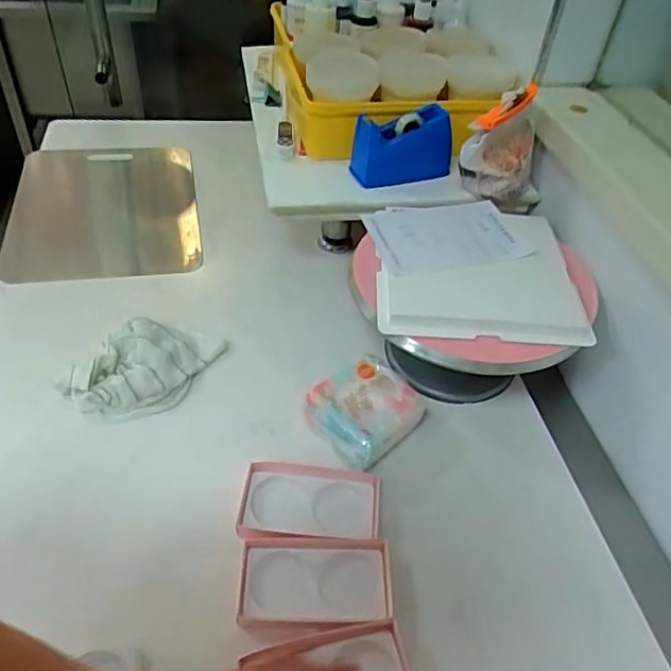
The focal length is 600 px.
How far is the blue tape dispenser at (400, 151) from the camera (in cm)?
84.1
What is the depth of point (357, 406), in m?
0.68
